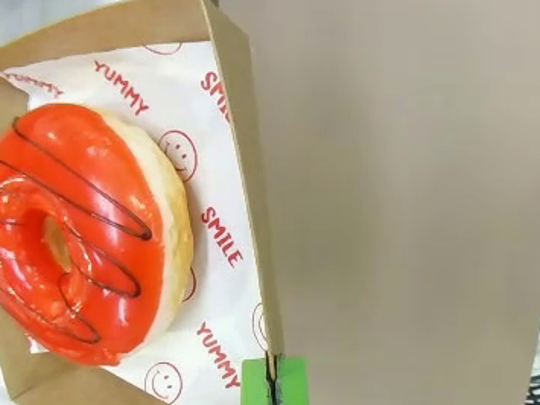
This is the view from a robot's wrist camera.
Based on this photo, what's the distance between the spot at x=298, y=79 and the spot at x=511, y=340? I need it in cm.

I'd say 24.9 centimeters.

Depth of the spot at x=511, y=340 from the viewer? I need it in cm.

Around 37.7 centimeters.

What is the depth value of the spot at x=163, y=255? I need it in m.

It's 0.157 meters away.

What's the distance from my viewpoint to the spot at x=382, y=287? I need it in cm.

It's roughly 39.6 centimeters from the lens.

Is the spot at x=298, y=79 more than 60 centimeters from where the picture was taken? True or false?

false

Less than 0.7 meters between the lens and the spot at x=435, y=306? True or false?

true

